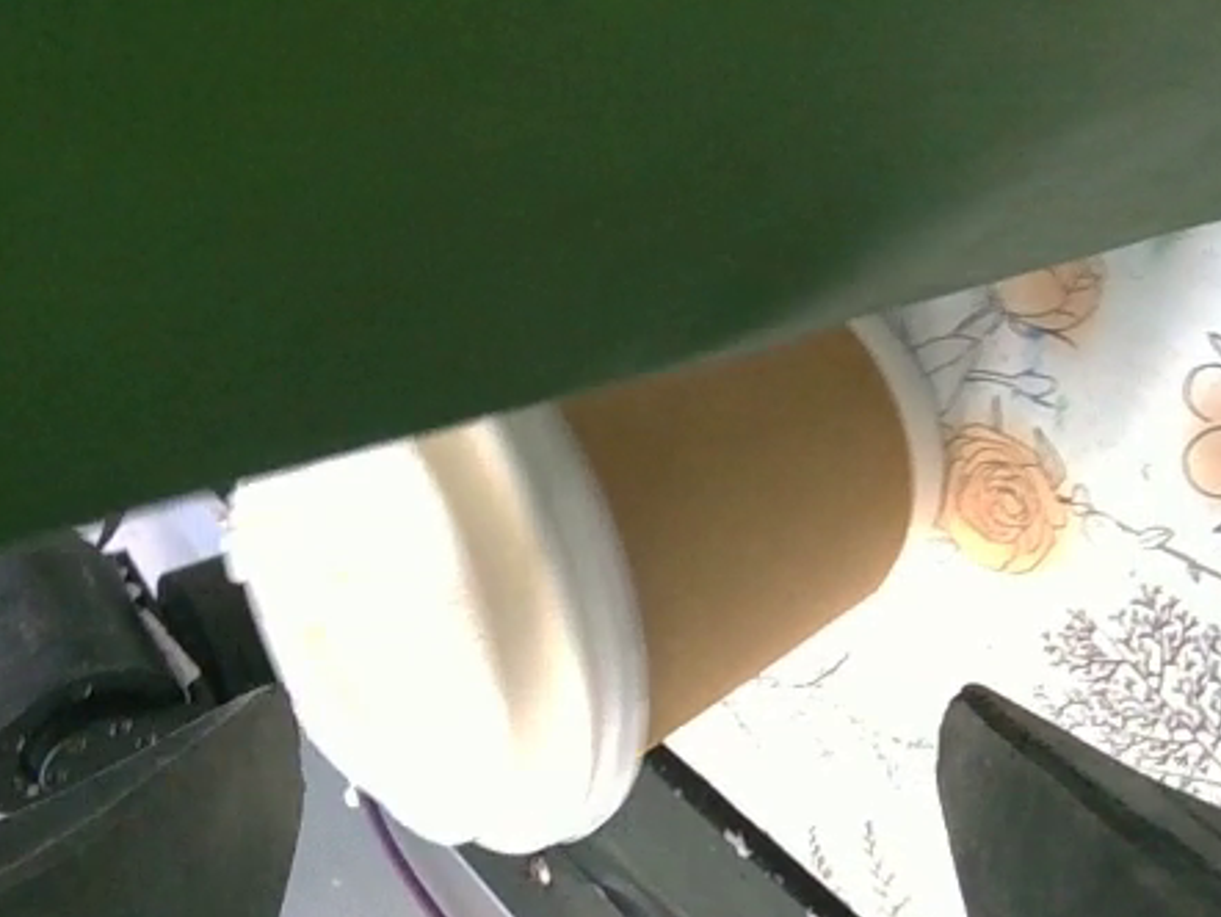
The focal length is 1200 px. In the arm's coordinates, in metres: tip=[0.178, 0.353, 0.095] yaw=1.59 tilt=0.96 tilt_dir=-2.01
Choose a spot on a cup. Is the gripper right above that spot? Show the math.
Cup: at (529, 575)
Spot straight below the gripper: (1060, 507)
Gap right in the picture ≈ -0.015 m
Gap up in the picture ≈ 0.013 m (measured in the arm's xy plane; from this camera angle, the point appears below the landing spot)
Picture right, in the arm's axes = (cos(yaw), sin(yaw)) = (cos(1.59), sin(1.59)) = (-0.019, 1.000)
Picture up, in the arm's axes = (-sin(yaw), cos(yaw)) = (-1.000, -0.019)
Move = gap right * picture right + gap up * picture up = -0.015 * (-0.019, 1.000) + 0.013 * (-1.000, -0.019) = (-0.013, -0.015) m
New position = tip + move = (0.178, 0.353) + (-0.013, -0.015) = (0.165, 0.338) m
Distance to move = sqrt((-0.013)^2 + (-0.015)^2) = 0.01985 m
Lined up (within 0.02 m)? 0.01985 < 0.02, so yes
